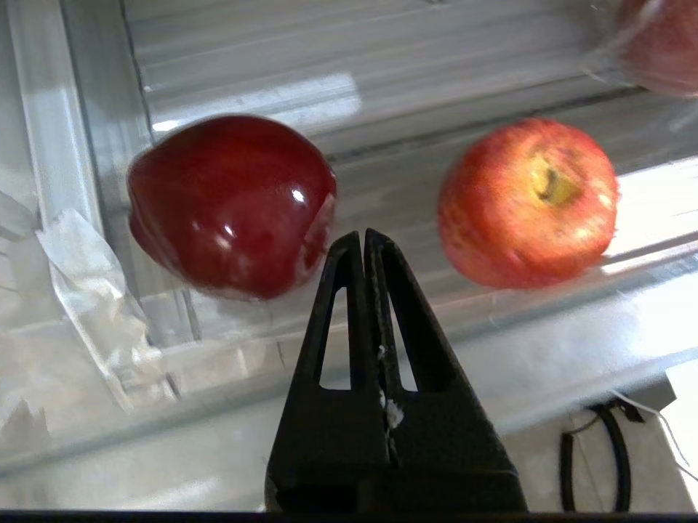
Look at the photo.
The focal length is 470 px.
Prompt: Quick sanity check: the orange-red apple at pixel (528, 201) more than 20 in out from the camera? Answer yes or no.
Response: no

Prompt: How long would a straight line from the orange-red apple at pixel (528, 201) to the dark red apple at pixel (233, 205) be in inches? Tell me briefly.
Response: approx 4.5 in

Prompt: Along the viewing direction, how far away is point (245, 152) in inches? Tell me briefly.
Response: Somewhere near 7.0 in.

